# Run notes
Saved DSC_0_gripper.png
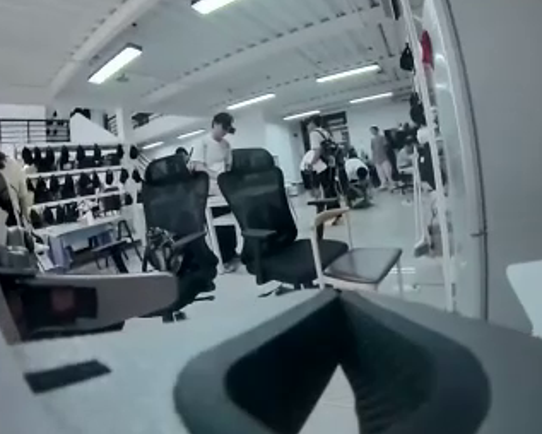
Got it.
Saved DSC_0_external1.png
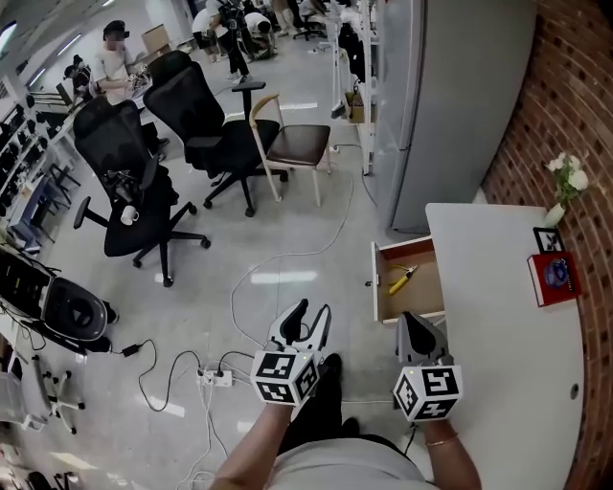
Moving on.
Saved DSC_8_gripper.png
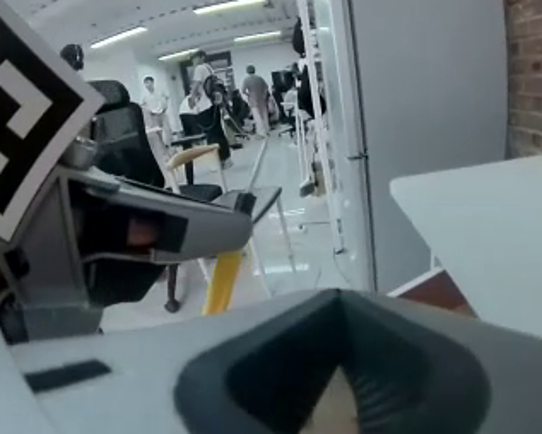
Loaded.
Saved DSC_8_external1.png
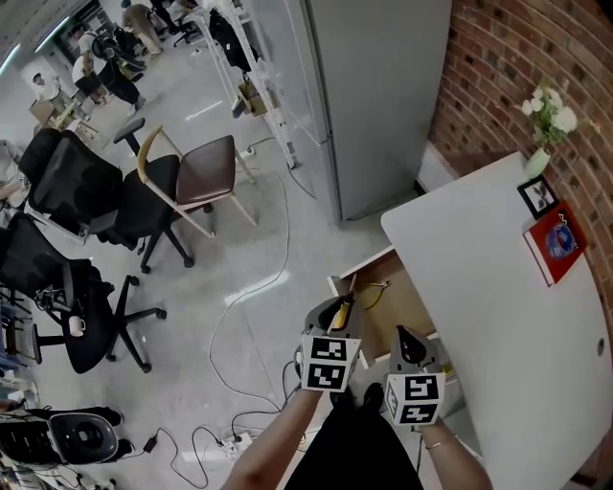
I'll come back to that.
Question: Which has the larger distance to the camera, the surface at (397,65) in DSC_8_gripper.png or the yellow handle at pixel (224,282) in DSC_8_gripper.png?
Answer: My answer is the surface at (397,65) in DSC_8_gripper.png.

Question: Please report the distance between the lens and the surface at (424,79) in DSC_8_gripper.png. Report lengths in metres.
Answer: Looks like 0.53 m.

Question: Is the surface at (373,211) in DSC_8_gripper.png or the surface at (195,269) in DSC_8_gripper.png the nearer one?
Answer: The surface at (373,211) in DSC_8_gripper.png.

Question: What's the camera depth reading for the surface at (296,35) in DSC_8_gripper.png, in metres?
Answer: It's about 1.51 m away.

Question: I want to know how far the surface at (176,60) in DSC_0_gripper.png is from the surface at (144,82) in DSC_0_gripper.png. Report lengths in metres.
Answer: About 0.66 m.

